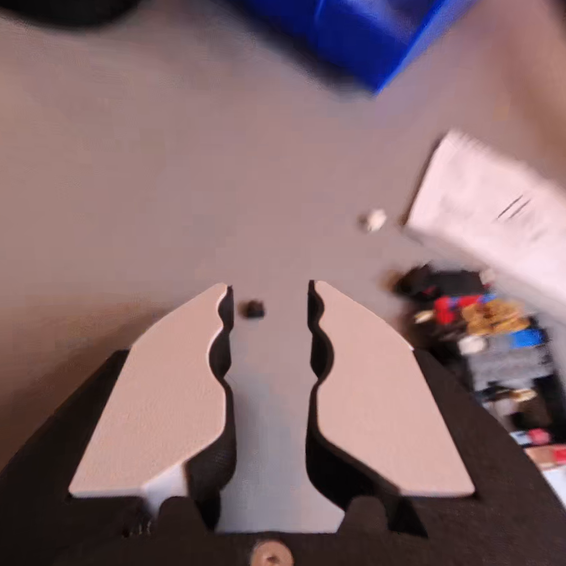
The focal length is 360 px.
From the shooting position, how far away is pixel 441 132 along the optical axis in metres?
0.281

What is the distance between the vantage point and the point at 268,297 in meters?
0.191

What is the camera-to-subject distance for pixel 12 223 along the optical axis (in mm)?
173

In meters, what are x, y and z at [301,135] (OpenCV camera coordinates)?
(0.011, -0.095, 0.245)

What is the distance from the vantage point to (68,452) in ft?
0.212

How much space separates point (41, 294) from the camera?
16.2 cm

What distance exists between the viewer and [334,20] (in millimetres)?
246

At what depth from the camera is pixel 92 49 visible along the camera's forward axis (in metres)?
0.230

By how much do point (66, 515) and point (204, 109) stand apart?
23.0 cm

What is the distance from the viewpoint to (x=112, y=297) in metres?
0.170

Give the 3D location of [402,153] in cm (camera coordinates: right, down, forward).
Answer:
(8.2, -8.8, 26.1)

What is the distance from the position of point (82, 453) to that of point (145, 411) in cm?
1.4

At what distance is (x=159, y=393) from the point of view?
7.8 centimetres

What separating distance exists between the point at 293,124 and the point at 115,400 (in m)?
0.218

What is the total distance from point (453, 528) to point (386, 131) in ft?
0.851

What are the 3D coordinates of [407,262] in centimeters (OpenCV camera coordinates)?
(7.4, -1.1, 22.3)
